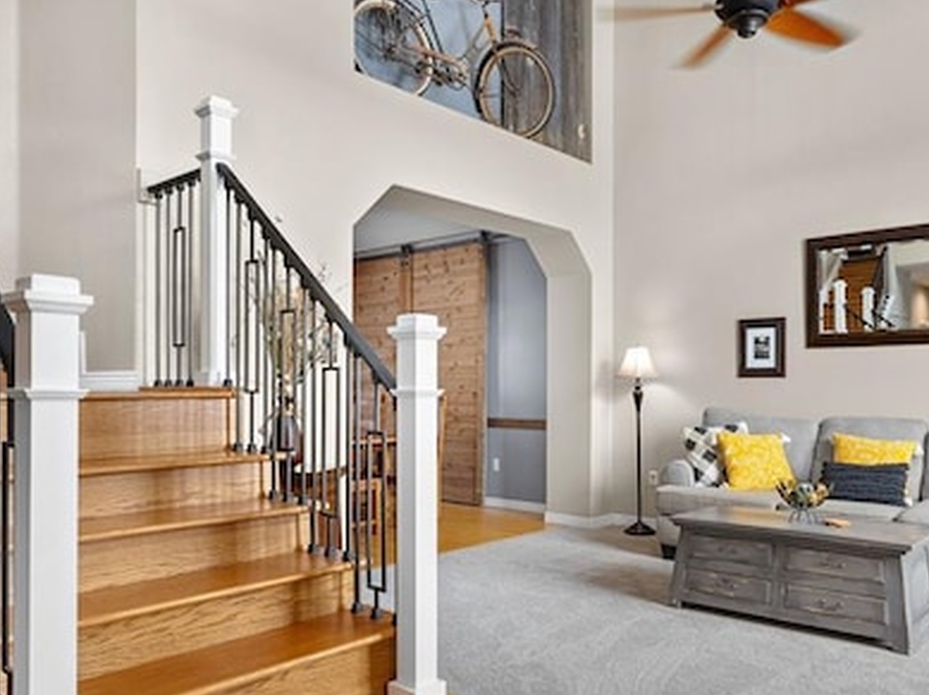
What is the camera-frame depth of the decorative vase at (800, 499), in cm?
392.3
